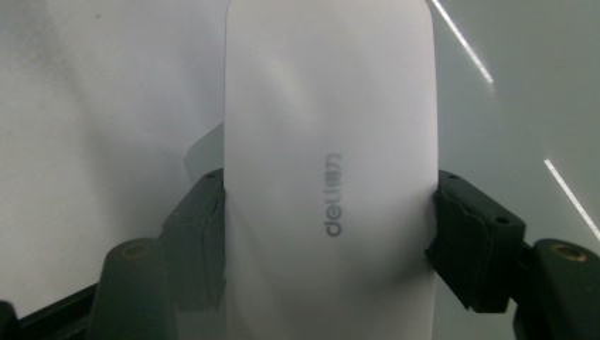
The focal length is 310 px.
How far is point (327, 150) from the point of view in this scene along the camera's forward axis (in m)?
0.08

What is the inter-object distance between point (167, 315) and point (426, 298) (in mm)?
64

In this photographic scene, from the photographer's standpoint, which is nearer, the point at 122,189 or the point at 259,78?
the point at 259,78

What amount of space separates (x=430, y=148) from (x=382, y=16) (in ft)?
0.13

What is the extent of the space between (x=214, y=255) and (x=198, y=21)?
0.659 feet

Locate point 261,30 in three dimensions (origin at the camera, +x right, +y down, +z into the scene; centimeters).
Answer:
(-1.1, -3.9, 8.5)

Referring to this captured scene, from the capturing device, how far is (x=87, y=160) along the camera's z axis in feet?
0.46

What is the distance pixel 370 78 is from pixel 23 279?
5.49 inches

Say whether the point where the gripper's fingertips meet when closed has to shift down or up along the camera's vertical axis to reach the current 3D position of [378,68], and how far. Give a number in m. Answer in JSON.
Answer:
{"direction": "up", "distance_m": 0.034}

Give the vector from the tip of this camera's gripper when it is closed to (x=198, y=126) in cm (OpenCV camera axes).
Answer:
(-6.8, -3.2, 7.0)

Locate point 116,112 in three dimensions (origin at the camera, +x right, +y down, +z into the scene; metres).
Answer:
(-0.094, -0.029, 0.158)

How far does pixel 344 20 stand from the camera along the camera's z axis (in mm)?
86

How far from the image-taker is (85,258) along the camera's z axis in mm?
124

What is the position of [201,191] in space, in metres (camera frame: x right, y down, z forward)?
(-0.026, 0.006, 0.081)

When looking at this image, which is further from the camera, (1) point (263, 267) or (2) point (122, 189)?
(2) point (122, 189)

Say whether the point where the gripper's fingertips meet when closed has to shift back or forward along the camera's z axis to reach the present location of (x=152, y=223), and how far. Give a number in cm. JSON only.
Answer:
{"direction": "forward", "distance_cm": 3.2}

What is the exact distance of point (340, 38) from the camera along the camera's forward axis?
86 mm

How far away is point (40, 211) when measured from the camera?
123 mm

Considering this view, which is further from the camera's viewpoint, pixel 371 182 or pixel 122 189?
pixel 122 189

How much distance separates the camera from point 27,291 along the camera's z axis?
111 millimetres

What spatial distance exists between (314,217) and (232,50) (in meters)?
0.05

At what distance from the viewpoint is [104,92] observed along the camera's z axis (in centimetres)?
15.8

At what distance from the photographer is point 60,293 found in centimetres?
11.5

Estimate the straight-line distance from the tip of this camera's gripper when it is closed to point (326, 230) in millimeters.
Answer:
35

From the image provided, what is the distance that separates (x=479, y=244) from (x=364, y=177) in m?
0.03
